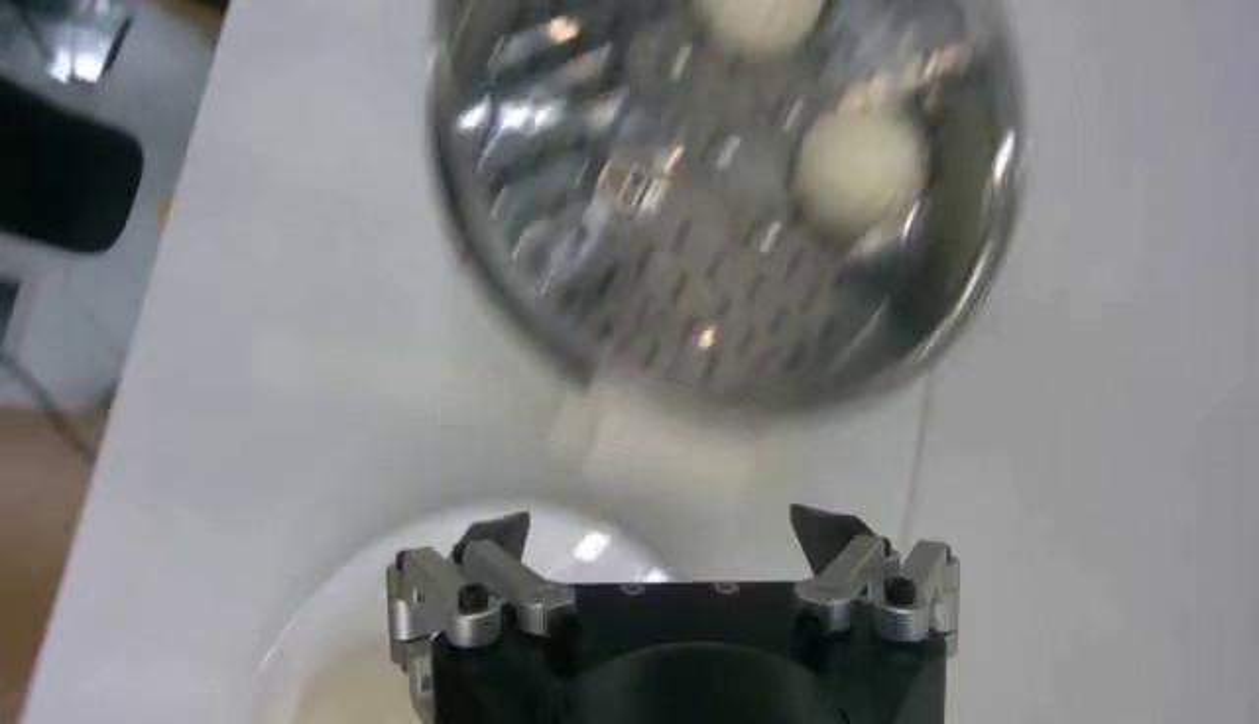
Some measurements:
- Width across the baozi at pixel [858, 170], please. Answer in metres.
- I'd say 0.075 m.
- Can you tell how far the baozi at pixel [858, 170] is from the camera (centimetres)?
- Its depth is about 35.2 cm.
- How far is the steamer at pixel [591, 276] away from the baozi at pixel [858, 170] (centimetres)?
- Approximately 15.8 cm.
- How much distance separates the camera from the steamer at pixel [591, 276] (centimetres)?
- I'd say 33.3 cm.
